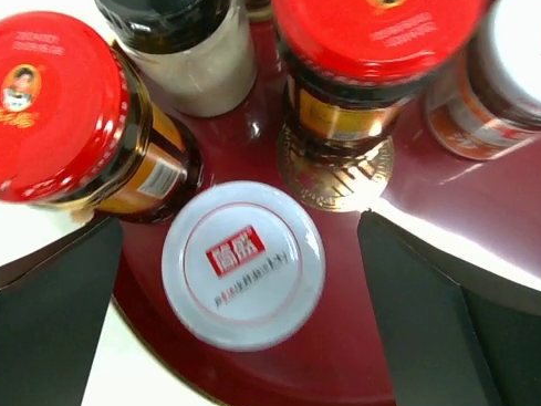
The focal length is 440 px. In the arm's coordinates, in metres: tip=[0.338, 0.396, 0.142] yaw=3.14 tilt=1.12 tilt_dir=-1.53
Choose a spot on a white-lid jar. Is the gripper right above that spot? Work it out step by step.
White-lid jar: at (242, 250)
Where the gripper would land: (243, 229)
Error right in the picture ≈ -0.001 m
Error up in the picture ≈ -0.008 m
Picture right, in the arm's axes = (cos(yaw), sin(yaw)) = (cos(3.14), sin(3.14)) = (-1.000, 0.002)
Picture up, in the arm's axes = (-sin(yaw), cos(yaw)) = (-0.002, -1.000)
Move = error right · picture right + error up · picture up = -0.001 · (-1.000, 0.002) + (-0.008) · (-0.002, -1.000) = (0.001, 0.008) m
Goal = tip + move = (0.338, 0.396) + (0.001, 0.008) = (0.339, 0.404) m
Distance to move = √(0.001² + 0.008²) = 0.008 m
Lined up (within 0.02 m)? 0.008 < 0.02, so yes
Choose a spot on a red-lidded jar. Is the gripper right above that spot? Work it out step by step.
Red-lidded jar: at (48, 121)
Where the gripper would land: (243, 229)
Error right in the picture ≈ -0.057 m
Error up in the picture ≈ 0.031 m
Picture right, in the arm's axes = (cos(yaw), sin(yaw)) = (cos(3.14), sin(3.14)) = (-1.000, 0.002)
Picture up, in the arm's axes = (-sin(yaw), cos(yaw)) = (-0.002, -1.000)
Move = error right · picture right + error up · picture up = -0.057 · (-1.000, 0.002) + 0.031 · (-0.002, -1.000) = (0.057, -0.031) m
Goal = tip + move = (0.338, 0.396) + (0.057, -0.031) = (0.395, 0.365) m
Distance to move = √(0.057² + (-0.031)²) = 0.065 m
Lined up (within 0.02 m)? 0.065 ≥ 0.02, so no
